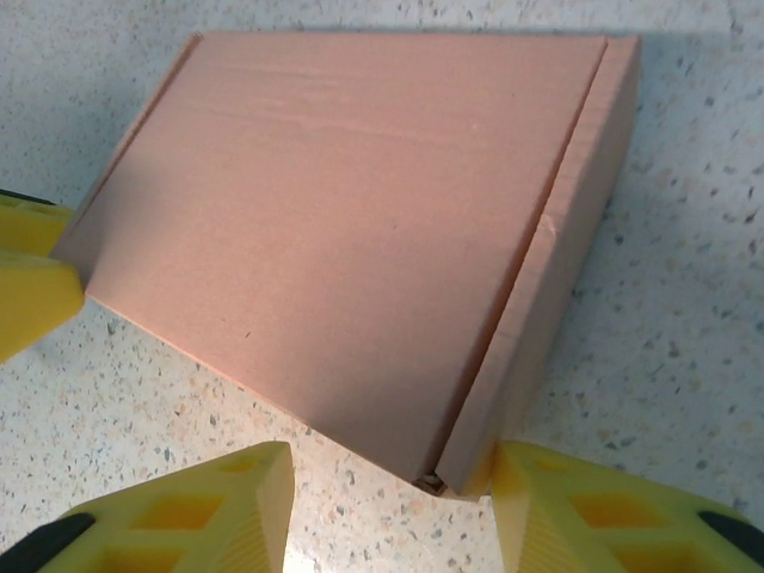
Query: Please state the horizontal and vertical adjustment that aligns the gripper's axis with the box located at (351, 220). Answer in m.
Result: left by 0.009 m, up by 0.039 m
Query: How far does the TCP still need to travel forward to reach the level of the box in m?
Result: roughly 0.036 m
